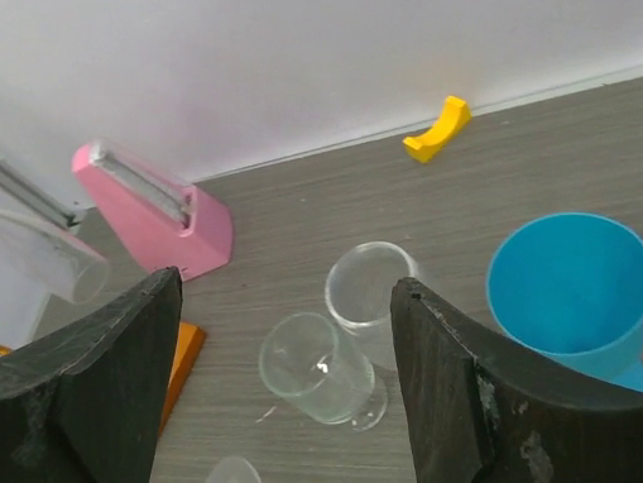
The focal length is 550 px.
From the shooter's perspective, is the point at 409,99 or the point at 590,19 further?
the point at 409,99

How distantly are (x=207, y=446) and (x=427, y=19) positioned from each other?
47.8cm

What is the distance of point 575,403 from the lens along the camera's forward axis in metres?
0.063

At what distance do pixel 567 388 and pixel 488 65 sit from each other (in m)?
0.568

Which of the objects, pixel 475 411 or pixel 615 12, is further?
pixel 615 12

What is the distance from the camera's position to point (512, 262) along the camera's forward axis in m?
0.329

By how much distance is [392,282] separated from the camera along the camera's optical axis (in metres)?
0.359

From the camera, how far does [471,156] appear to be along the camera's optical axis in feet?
1.908

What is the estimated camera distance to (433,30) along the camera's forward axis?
21.87 inches

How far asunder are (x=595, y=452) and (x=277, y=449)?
487 millimetres

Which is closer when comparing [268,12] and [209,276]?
[268,12]

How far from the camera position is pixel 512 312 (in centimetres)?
33.1

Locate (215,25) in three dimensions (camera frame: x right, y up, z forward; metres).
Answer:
(-0.115, 0.233, 0.579)

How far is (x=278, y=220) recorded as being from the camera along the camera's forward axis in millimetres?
664

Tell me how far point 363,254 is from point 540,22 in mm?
342

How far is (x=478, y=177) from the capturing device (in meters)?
0.563

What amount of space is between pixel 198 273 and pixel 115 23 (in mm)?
305

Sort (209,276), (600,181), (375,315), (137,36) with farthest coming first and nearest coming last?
(209,276), (137,36), (600,181), (375,315)

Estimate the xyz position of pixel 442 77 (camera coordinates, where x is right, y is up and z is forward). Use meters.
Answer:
(0.133, 0.181, 0.604)

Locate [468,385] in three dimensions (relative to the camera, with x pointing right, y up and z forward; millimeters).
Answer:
(22, -22, 86)

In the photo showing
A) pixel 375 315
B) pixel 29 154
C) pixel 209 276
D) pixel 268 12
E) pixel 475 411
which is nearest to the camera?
pixel 475 411

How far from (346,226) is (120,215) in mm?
252

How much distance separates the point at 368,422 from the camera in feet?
1.569
